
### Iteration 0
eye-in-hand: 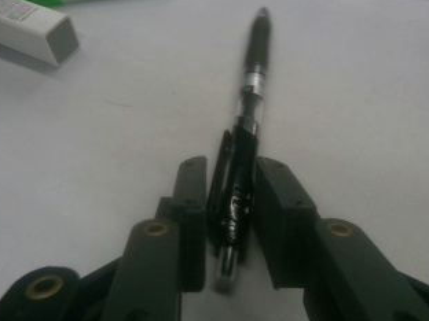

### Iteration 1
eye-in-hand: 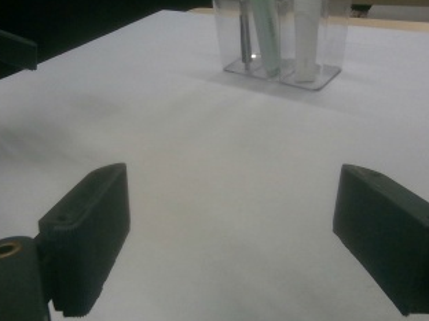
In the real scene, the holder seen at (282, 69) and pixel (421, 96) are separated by 13 centimetres, point to point.
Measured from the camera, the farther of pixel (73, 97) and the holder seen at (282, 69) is pixel (73, 97).
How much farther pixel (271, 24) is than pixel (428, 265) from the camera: 22 centimetres.
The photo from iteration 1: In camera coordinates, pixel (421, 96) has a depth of 27 centimetres.
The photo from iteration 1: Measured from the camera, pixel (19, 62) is 26 centimetres away.
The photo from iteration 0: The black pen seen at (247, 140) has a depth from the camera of 10 centimetres.
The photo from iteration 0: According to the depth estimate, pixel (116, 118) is 13 centimetres from the camera.
